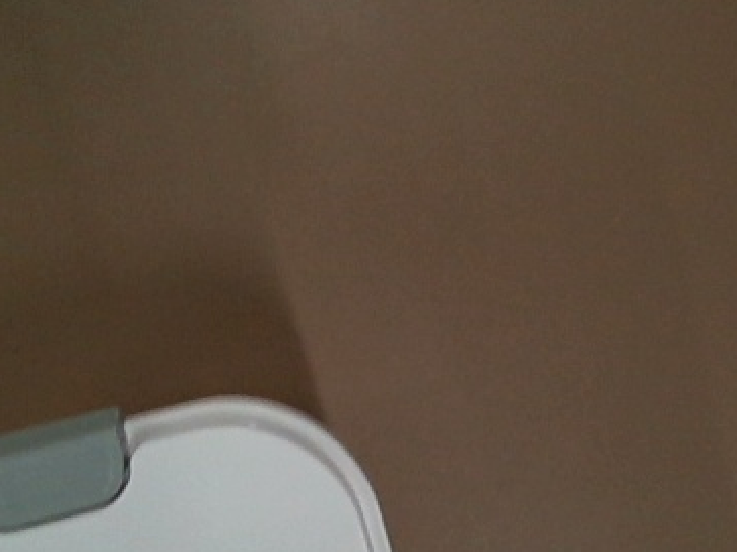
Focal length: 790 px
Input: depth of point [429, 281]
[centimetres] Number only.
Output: 44.6
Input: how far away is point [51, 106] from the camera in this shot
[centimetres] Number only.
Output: 43.4
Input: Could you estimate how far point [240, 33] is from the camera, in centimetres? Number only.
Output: 44.0
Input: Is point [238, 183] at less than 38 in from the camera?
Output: Yes.
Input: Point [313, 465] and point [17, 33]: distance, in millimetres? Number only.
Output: 294
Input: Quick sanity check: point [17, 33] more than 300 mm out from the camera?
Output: Yes.
